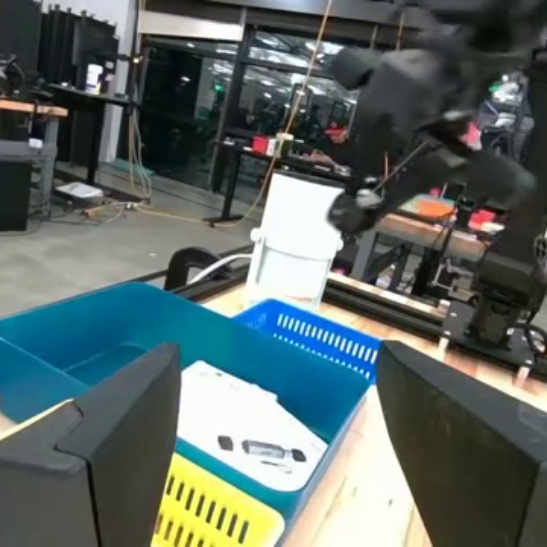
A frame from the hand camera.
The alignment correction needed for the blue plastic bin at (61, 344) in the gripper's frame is 16.6 centimetres left and 14.5 centimetres down.
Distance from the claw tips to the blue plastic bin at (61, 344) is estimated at 36.2 centimetres.
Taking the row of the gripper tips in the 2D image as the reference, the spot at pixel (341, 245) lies above it.
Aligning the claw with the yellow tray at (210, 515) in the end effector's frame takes 2.6 centimetres left and 16.1 centimetres down.
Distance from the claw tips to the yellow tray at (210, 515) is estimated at 19.8 centimetres.
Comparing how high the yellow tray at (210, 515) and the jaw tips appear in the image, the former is lower.
